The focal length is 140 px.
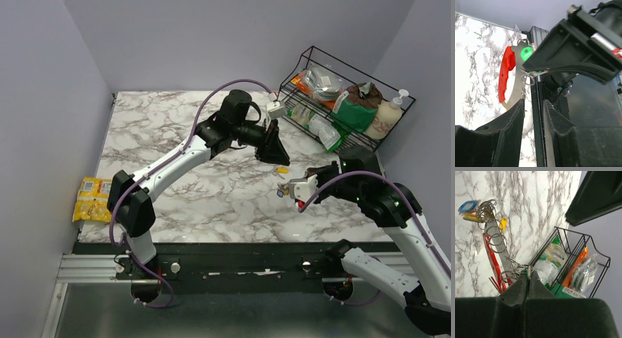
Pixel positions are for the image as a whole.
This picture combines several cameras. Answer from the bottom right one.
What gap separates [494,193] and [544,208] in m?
0.228

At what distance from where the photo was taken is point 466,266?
0.366 m

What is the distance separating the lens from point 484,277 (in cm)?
42.0

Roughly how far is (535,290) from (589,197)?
76 millimetres

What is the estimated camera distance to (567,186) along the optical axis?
60.7 centimetres

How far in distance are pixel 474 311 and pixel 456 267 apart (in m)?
0.371

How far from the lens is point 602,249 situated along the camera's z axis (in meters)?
0.645

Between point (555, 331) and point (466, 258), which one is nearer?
point (555, 331)

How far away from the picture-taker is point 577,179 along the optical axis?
2.156ft

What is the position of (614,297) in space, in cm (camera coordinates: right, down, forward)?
(35.4, 20.1, 63.4)

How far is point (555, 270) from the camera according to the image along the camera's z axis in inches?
20.80

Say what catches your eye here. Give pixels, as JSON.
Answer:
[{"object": "yellow key", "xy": [470, 217]}]

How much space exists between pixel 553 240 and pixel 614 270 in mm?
311

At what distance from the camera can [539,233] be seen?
558 millimetres

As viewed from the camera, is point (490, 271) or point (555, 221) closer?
point (490, 271)

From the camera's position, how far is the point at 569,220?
0.110 metres

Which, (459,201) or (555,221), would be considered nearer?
(459,201)

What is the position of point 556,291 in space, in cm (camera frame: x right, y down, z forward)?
(5.9, 12.4, 45.3)
